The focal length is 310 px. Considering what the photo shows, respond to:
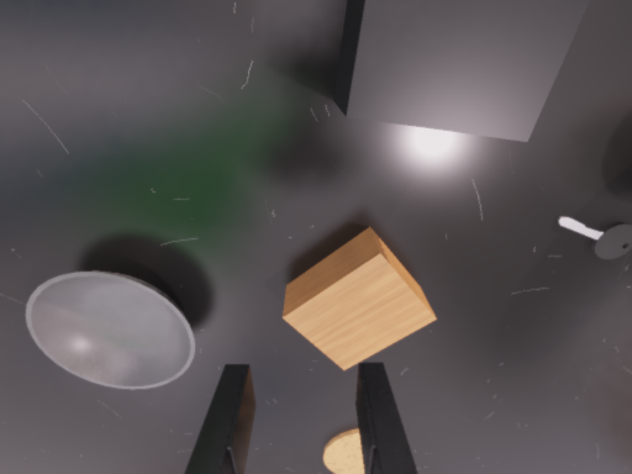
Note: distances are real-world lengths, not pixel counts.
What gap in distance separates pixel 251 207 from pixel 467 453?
0.346 m

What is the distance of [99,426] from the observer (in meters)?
0.293

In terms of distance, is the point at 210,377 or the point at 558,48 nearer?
the point at 558,48

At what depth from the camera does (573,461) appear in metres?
0.338

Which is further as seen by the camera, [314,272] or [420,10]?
[314,272]

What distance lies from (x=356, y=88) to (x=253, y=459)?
0.371 meters

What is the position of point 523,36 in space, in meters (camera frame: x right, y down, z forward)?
(0.063, -0.061, 0.094)

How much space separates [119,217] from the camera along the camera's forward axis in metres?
0.192

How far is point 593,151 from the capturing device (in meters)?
0.177

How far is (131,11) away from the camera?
5.62 inches

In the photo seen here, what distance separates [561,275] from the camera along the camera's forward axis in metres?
0.219

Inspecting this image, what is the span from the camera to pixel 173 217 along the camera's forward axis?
0.631ft

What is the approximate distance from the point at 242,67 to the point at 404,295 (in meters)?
0.152

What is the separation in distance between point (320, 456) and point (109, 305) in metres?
0.259

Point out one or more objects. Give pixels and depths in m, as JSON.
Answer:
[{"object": "key", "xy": [604, 240], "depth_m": 0.202}, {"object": "bowl", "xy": [111, 330], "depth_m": 0.230}, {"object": "block", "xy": [453, 62], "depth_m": 0.096}]

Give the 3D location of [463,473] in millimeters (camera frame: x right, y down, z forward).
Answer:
(165, 265, 346)

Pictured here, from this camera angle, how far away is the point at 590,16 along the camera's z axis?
0.481 feet
